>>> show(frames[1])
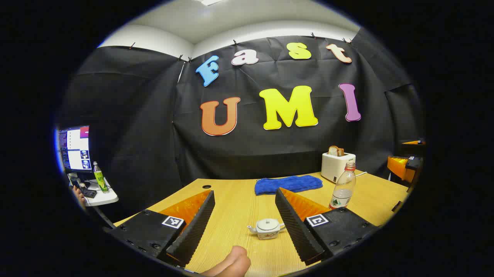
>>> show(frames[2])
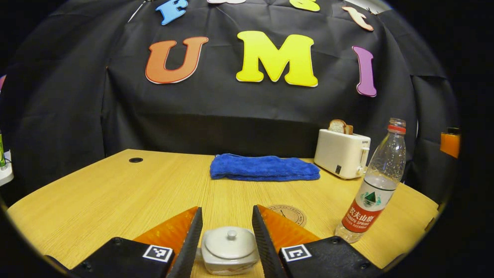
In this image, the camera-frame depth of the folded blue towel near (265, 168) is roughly 427 millimetres.
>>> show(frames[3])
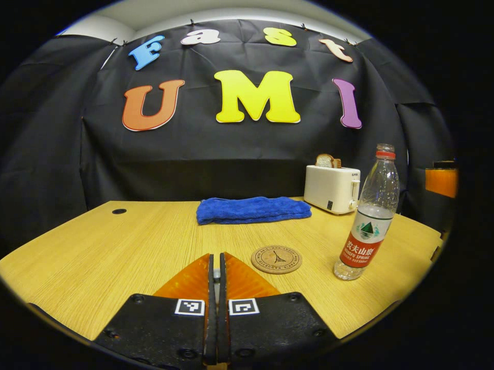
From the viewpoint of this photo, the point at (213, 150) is 573 millimetres away.
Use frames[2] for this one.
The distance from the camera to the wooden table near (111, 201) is 205 millimetres.
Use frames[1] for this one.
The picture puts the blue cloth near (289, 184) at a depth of 521 millimetres.
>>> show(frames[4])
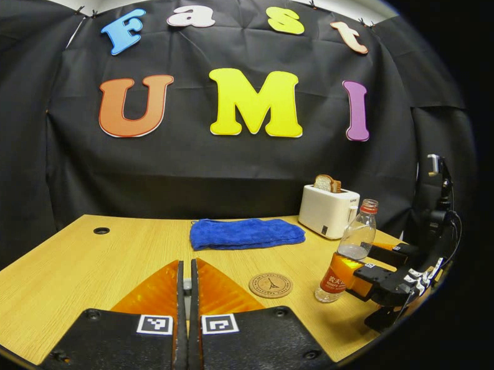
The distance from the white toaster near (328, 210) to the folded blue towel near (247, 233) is 256 millimetres.
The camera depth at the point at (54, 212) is 524 millimetres.
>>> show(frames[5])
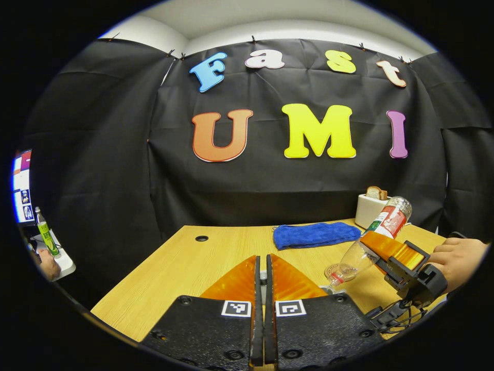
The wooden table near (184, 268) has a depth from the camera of 387 millimetres.
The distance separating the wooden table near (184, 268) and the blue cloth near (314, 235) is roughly 443 millimetres.
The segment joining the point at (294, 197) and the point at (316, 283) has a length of 435 millimetres.
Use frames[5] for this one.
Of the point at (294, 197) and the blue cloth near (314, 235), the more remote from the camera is the point at (294, 197).
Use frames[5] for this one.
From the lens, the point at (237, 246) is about 535 millimetres away.
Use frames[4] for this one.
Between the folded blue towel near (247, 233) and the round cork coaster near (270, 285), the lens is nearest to the round cork coaster.
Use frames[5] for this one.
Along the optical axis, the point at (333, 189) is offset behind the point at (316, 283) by 346 millimetres.
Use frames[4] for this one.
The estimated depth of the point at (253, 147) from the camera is 675 millimetres.
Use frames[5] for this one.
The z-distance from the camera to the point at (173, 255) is 453 millimetres.
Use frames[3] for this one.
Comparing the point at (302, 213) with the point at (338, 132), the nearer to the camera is the point at (302, 213).
